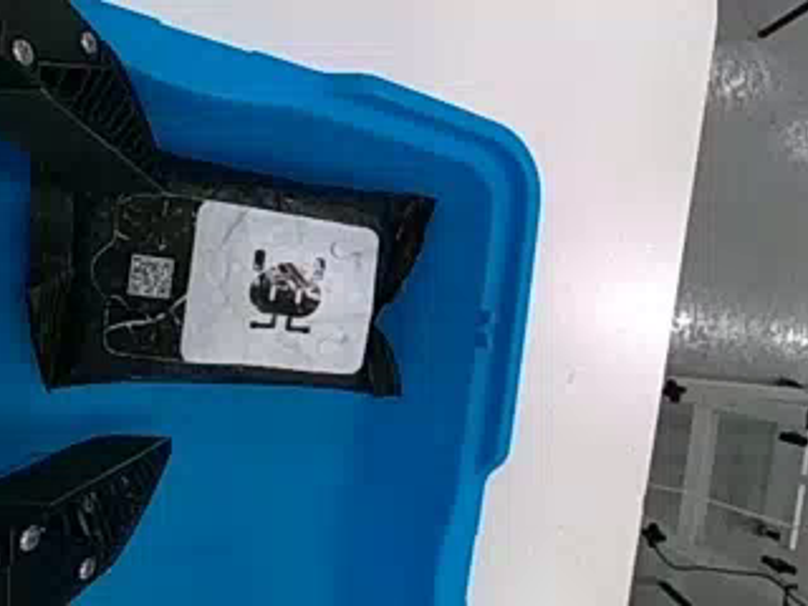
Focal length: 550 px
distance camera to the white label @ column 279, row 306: 199 millimetres
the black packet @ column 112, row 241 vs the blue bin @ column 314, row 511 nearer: the black packet
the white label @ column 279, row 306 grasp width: 67 millimetres
